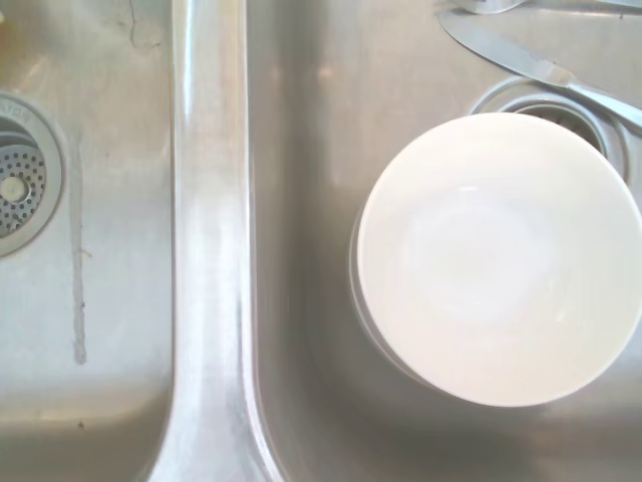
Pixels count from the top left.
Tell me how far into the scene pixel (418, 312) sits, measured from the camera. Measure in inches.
12.9in.
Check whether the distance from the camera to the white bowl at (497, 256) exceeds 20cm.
Yep.
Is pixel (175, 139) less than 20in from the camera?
Yep.
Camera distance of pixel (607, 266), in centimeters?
32.5cm.
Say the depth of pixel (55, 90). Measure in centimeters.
42.4cm.
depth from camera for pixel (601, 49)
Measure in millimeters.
428mm.
